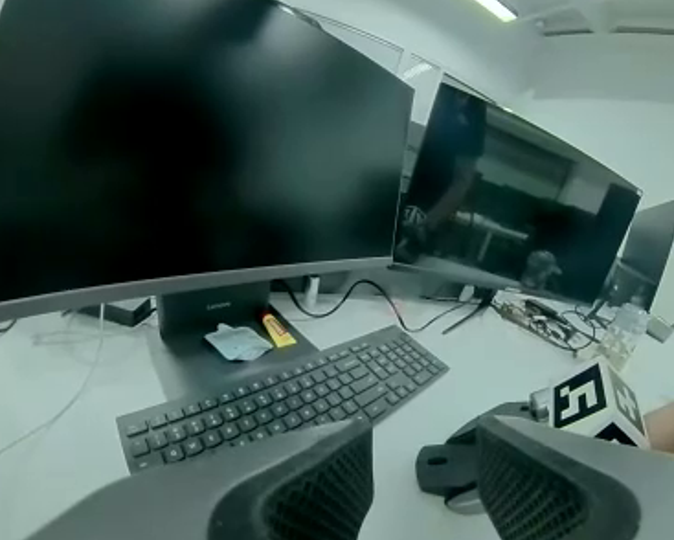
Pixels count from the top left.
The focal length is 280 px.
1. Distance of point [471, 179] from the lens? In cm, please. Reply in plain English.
Along the camera's viewing axis, point [471, 179] is 47 cm out.
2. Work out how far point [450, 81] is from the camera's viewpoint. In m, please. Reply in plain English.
The camera is separated from point [450, 81] by 2.67 m.
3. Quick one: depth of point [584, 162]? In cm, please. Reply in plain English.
Point [584, 162] appears at a camera distance of 43 cm.
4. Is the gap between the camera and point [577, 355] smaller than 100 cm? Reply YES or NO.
YES
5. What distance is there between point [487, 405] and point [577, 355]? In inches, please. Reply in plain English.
The distance of point [487, 405] from point [577, 355] is about 15 in.
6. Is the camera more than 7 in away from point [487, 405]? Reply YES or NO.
YES
